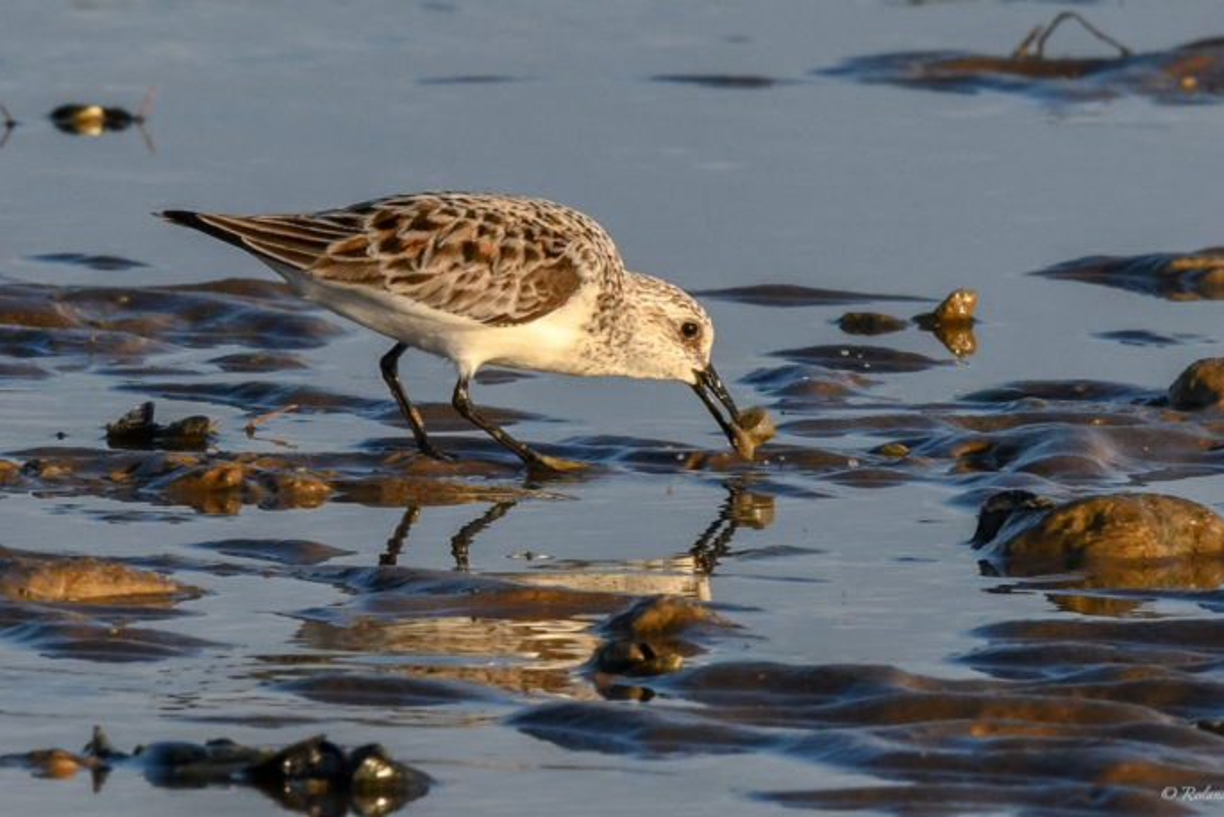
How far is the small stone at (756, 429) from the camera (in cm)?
1132.8
